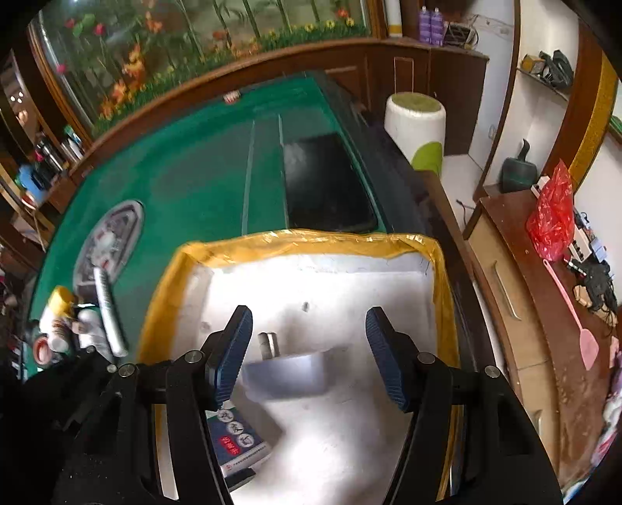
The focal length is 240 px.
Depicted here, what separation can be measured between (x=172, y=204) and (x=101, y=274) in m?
0.143

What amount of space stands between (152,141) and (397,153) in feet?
1.835

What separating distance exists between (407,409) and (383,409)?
0.254ft

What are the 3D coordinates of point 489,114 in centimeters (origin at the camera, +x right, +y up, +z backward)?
(102.4, 78.9, -88.9)

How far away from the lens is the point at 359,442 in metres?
0.112

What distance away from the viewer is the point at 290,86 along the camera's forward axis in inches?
17.33

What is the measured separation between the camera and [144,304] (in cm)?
21.1

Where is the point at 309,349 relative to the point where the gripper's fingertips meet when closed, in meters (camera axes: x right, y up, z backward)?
(0.000, -0.029, -0.026)

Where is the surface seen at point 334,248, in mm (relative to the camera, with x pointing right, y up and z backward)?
(18, 4, -160)

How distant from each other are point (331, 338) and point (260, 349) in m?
0.049

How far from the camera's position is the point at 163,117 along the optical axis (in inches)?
37.52

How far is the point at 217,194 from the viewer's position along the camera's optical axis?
0.275m

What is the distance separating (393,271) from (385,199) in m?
0.076

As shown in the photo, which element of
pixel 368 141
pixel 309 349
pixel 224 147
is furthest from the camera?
pixel 224 147

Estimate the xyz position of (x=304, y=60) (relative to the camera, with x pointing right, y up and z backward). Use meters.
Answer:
(-0.014, 0.919, -0.868)

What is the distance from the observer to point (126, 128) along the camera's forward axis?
92.1 centimetres

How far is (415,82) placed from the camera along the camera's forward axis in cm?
89.9

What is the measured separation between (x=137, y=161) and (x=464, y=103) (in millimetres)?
1510

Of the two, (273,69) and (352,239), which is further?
(273,69)

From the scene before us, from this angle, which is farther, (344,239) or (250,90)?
(250,90)

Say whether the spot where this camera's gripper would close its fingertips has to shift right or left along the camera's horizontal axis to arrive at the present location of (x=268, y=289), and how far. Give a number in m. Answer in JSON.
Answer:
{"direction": "left", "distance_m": 0.032}

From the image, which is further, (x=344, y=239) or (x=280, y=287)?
(x=280, y=287)

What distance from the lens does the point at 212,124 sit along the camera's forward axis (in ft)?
1.333

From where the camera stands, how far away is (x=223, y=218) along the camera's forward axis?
0.822 ft

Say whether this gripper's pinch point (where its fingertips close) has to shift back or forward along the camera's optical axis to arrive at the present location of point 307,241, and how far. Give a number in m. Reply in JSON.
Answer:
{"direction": "forward", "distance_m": 0.030}

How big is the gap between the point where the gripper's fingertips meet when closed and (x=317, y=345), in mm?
37

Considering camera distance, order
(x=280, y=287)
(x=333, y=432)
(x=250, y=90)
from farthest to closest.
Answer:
(x=250, y=90), (x=280, y=287), (x=333, y=432)
